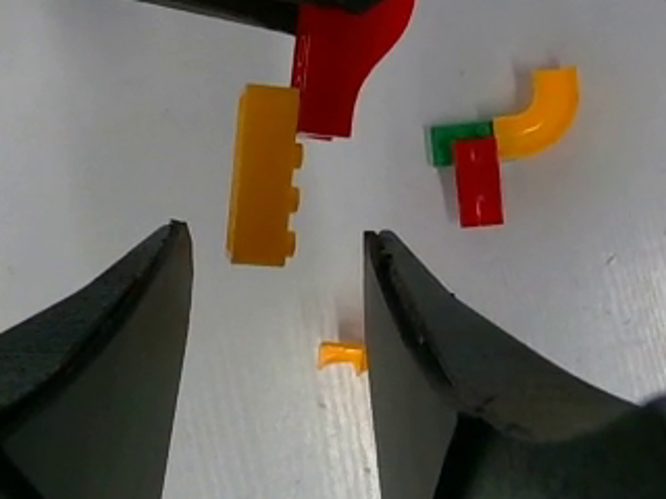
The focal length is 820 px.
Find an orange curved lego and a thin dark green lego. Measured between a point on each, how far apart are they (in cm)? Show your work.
Orange curved lego: at (529, 132), depth ≈ 29.9 cm
Thin dark green lego: at (446, 134), depth ≈ 31.6 cm
Offset in the image plane ≈ 2.8 cm
Depth offset = 31.6 - 29.9 = 1.7 cm
Total distance = √(offset in the image plane² + depth offset²) = √(2.8² + 1.7²) = 3.3 cm
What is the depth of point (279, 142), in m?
0.15
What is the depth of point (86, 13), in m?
0.35
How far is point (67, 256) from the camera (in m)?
0.35
